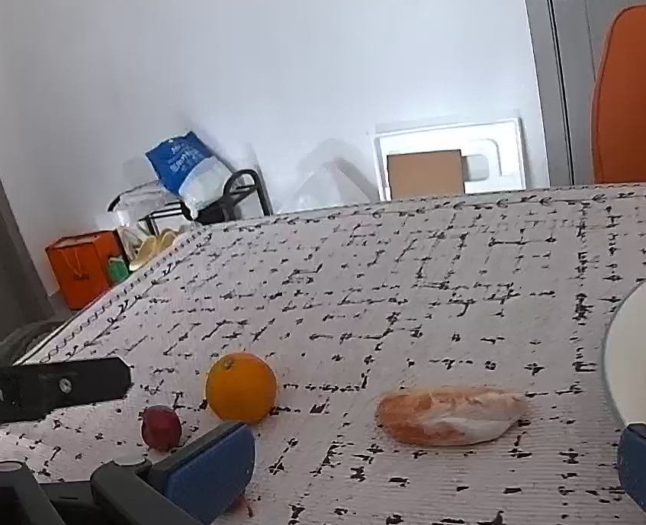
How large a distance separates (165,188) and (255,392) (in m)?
1.829

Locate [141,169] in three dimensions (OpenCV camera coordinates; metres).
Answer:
(-0.750, -0.379, 2.233)

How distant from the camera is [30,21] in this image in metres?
2.125

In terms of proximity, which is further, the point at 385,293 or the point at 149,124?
the point at 149,124

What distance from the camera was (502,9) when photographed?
1.443 m

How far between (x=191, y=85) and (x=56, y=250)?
41.37 inches

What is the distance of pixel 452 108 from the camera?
64.61 inches

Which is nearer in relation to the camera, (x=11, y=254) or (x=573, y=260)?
(x=573, y=260)

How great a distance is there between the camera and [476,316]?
1.021 feet

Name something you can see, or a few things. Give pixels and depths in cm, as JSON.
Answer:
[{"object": "small dark red fruit", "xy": [162, 426], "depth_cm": 28.0}, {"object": "peeled citrus segment", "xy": [451, 414], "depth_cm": 22.9}]

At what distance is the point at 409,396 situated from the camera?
9.63 inches

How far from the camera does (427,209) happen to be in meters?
0.498

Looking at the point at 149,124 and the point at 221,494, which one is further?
the point at 149,124

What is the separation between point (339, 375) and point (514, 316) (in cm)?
10.1

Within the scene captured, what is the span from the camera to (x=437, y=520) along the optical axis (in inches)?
7.76

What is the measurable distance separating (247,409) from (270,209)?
71.43 inches

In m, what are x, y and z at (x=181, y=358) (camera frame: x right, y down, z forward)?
(-0.095, 0.061, 0.365)

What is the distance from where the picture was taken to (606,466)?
0.629ft
